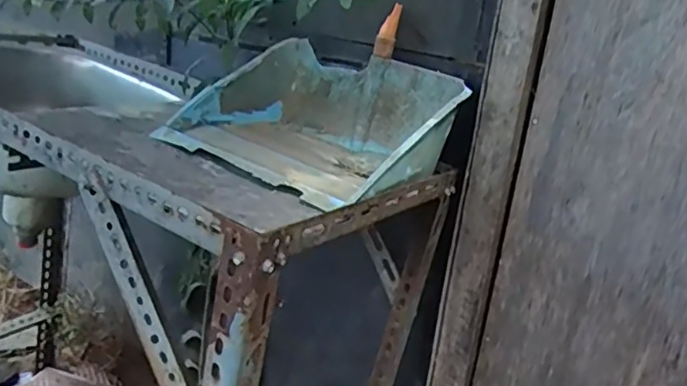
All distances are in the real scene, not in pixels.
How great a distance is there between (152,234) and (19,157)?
547 mm

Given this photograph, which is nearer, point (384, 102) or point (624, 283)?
point (624, 283)

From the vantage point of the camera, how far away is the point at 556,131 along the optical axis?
2.415 feet

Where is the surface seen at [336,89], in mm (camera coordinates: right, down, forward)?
(-11, -151, 896)

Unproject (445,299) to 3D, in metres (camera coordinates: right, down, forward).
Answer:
(0.139, 0.145, 0.837)

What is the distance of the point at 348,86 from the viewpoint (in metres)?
0.88

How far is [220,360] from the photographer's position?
0.52 meters

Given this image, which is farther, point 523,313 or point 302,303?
point 302,303

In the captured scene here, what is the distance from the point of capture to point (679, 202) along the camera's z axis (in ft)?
2.22

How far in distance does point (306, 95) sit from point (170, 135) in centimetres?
24.5

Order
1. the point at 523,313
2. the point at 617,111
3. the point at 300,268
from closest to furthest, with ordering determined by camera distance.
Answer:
the point at 617,111
the point at 523,313
the point at 300,268

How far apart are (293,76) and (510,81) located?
1.119 feet

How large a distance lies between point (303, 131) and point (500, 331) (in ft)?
1.32

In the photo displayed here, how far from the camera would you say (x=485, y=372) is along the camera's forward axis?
2.852 feet

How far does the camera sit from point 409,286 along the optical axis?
0.88m

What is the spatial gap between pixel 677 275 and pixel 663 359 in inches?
4.10

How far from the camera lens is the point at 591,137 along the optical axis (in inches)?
28.16

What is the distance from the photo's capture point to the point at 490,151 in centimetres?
75.7

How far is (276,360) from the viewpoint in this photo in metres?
1.11

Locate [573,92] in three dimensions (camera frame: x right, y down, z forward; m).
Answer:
(0.270, -0.118, 0.717)

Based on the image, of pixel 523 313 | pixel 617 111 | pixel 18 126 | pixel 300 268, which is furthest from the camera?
pixel 300 268

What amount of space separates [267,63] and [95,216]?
0.39m

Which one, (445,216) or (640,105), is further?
(445,216)
